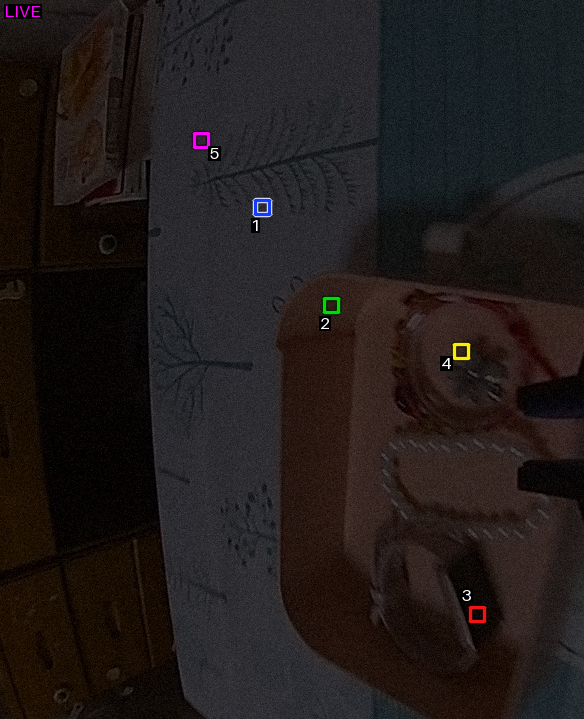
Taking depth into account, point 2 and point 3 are 144 mm apart.
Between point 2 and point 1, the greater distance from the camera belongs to point 1.
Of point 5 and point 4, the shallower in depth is point 4.
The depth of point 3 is 224 mm.
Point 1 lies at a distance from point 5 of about 77 mm.
